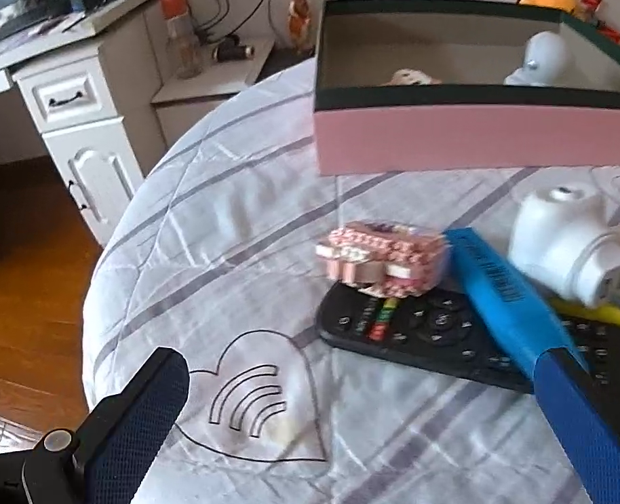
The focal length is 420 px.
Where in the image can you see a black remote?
(422, 334)

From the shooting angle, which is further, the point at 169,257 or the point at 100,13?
the point at 100,13

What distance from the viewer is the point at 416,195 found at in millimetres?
237

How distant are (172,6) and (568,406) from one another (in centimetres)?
116.3

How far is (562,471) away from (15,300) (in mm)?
1537

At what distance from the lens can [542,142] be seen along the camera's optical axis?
232 mm

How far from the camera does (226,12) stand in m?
1.183

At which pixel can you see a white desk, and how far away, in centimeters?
(62,83), 82.9 centimeters

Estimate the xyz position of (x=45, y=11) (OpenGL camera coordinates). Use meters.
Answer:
(-0.906, 0.763, -1.004)

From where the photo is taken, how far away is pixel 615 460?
57 millimetres

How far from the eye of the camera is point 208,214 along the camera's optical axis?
242 millimetres

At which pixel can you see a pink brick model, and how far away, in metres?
(384, 255), 0.162 metres

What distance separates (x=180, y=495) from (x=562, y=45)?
1.160 ft

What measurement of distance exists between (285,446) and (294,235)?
11.3cm

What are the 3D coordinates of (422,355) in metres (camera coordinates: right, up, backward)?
(0.044, -0.041, -0.157)

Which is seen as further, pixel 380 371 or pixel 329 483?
pixel 380 371

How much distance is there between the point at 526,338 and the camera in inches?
5.26

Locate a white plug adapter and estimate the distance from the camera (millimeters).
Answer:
(564, 246), 147 millimeters

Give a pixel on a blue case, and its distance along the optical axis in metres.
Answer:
[503, 294], 0.153 metres

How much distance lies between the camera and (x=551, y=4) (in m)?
0.896

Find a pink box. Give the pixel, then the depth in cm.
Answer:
(496, 138), 23.3 cm

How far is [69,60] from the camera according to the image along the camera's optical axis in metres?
0.785

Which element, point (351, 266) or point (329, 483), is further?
point (351, 266)
